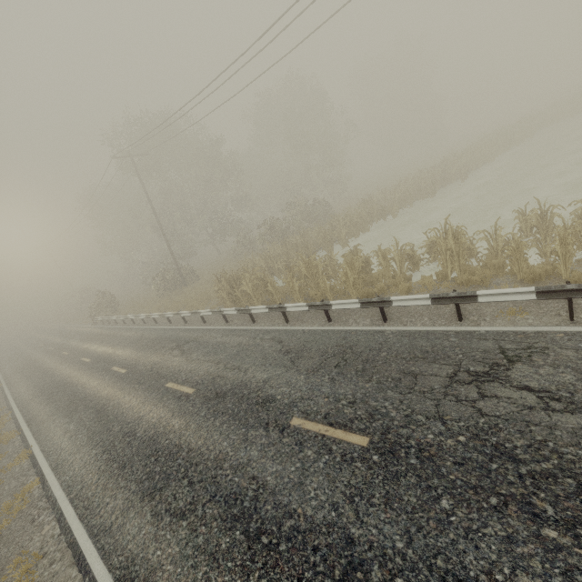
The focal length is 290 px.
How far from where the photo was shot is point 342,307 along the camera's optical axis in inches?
357

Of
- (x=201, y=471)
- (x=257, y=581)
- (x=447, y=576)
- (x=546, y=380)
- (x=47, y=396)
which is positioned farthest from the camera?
(x=47, y=396)

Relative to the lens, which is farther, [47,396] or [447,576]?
[47,396]

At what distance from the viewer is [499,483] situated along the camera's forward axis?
3732 millimetres

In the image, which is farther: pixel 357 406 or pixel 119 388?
pixel 119 388

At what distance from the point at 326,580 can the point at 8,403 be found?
20.6 meters

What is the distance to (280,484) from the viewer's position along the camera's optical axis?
4957 millimetres

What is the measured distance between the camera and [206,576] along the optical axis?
13.6 ft

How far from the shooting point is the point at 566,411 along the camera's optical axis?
13.8 feet

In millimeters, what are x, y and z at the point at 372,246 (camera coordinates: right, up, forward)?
(5135, 2783, 18359)

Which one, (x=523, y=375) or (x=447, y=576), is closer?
(x=447, y=576)

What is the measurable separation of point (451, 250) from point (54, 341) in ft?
113

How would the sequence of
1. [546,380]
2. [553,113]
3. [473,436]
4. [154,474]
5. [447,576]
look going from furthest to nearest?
[553,113], [154,474], [546,380], [473,436], [447,576]

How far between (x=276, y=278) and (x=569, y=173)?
1822cm

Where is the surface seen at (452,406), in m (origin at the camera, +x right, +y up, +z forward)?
(2.78, -1.98, 5.01)

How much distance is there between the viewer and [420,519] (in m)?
3.72

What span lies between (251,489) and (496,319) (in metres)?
6.49

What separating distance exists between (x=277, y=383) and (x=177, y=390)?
3.82 m
